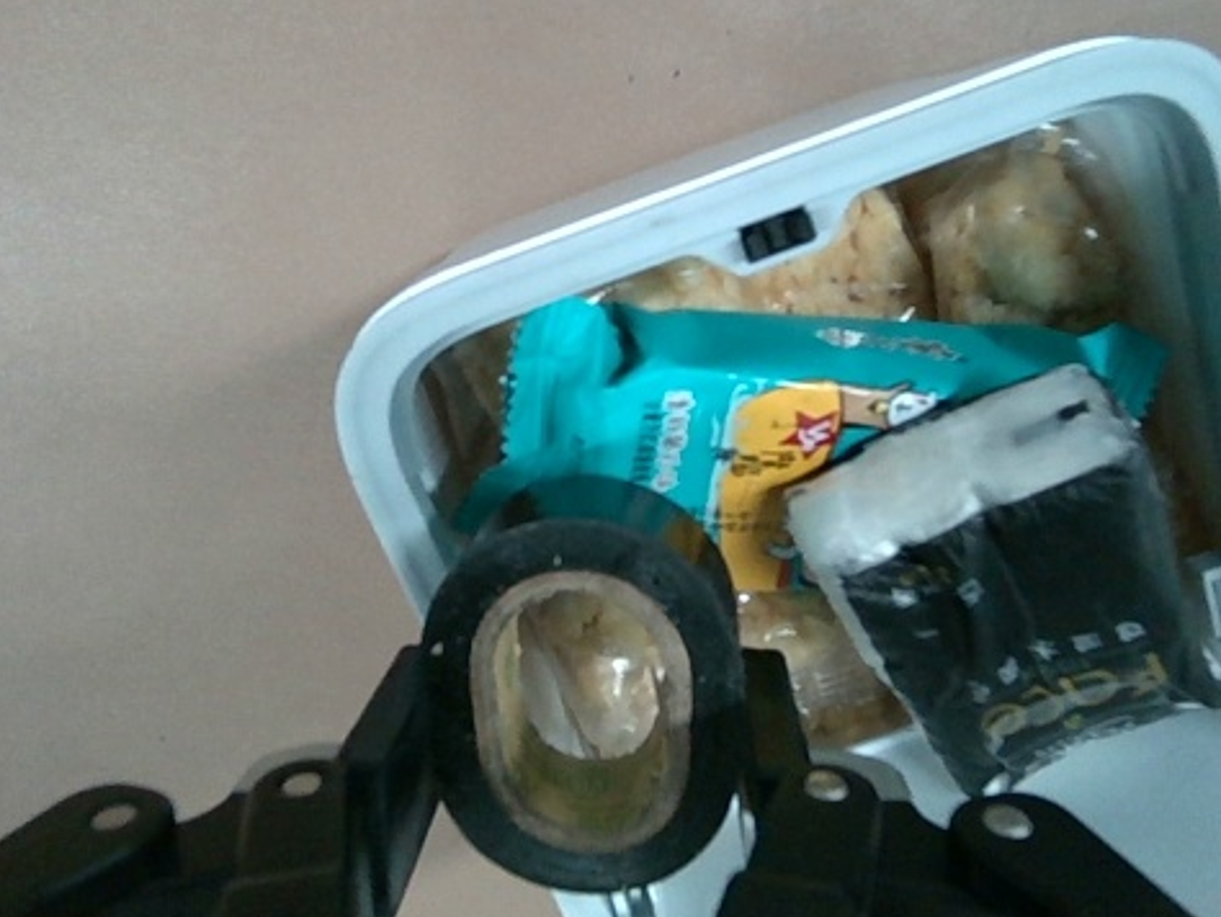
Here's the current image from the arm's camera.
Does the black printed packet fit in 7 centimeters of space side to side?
yep
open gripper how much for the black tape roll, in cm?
4.4 centimeters
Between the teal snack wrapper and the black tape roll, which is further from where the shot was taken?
the teal snack wrapper
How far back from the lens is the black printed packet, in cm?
14.4 centimeters
